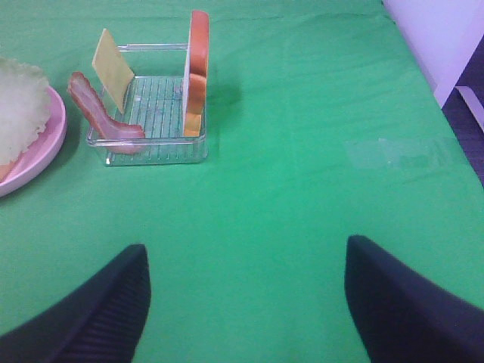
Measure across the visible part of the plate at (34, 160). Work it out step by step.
Actual size ~ 12.3 cm
Edge pixels: (19, 187), (62, 100)
Size in the image = sqrt((62 - 19)**2 + (187 - 100)**2) = 97 px
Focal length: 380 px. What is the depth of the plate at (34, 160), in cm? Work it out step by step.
Distance from the camera = focal length * actual size / size in the image = 380 * 12.3 / 97 = 48.2 cm
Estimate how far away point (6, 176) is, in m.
0.440
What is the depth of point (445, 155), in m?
0.483
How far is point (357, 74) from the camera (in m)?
0.583
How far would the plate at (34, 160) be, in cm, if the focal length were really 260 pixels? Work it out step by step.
Distance from the camera = focal length * actual size / size in the image = 260 * 12.3 / 97 = 33.0 cm
